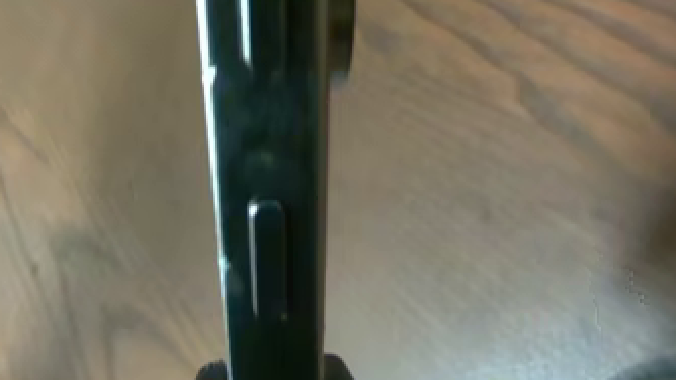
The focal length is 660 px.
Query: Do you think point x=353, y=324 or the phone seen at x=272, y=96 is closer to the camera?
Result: phone seen at x=272, y=96
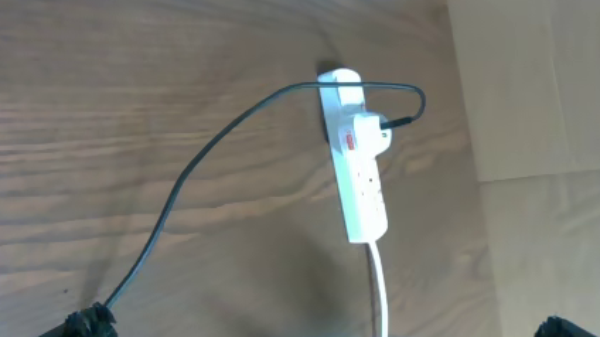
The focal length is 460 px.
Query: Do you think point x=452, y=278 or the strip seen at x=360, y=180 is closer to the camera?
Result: strip seen at x=360, y=180
